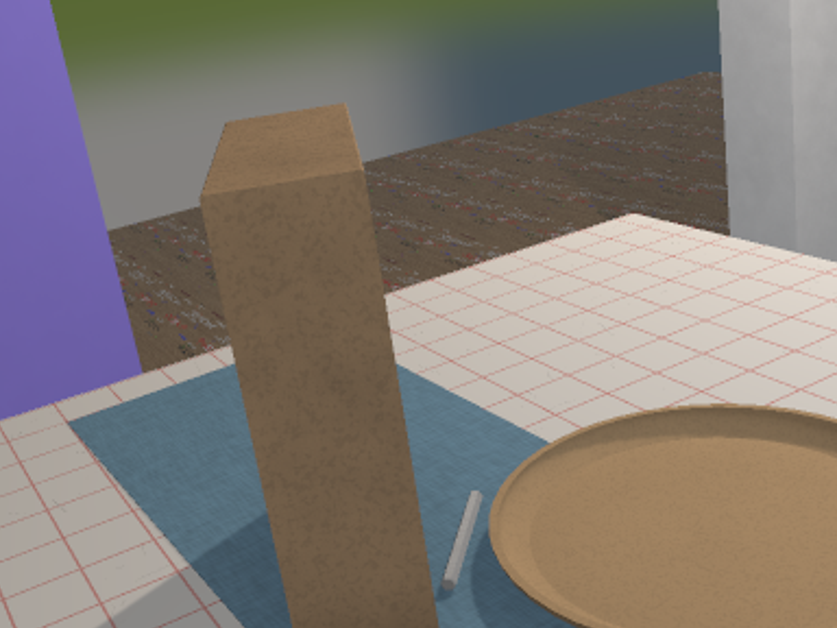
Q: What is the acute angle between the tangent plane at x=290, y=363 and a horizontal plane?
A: 90°
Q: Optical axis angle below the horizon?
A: 20°
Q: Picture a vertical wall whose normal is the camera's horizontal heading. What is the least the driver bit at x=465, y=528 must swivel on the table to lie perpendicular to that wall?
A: 15°
